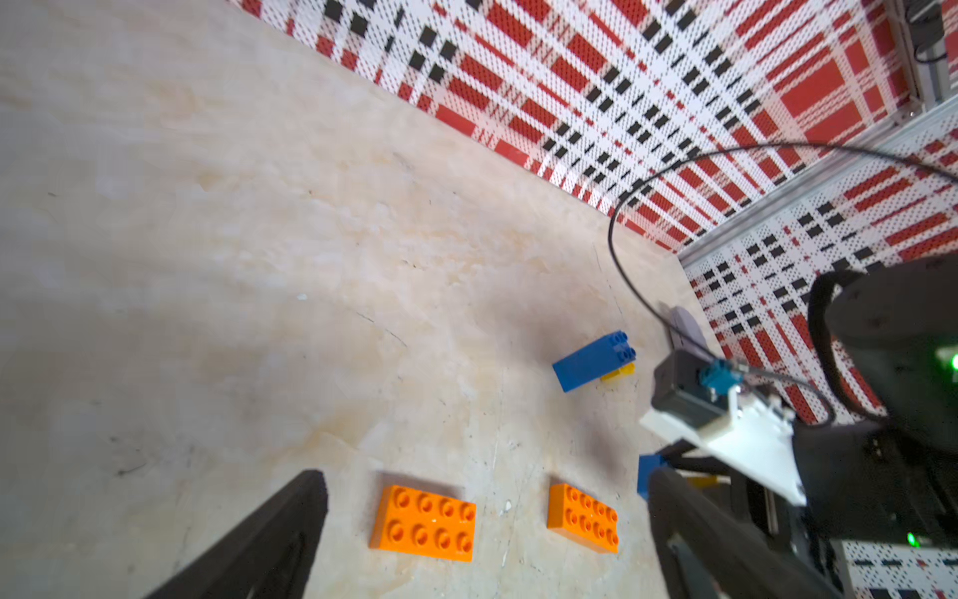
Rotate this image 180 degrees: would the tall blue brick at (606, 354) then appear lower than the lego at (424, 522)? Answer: Yes
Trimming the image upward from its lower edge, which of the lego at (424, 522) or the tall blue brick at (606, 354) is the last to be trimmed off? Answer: The tall blue brick
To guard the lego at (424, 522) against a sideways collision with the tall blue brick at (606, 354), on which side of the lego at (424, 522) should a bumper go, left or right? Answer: Right
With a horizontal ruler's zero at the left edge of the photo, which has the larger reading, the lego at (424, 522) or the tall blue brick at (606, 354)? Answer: The tall blue brick
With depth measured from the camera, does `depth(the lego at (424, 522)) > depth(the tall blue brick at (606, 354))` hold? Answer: No
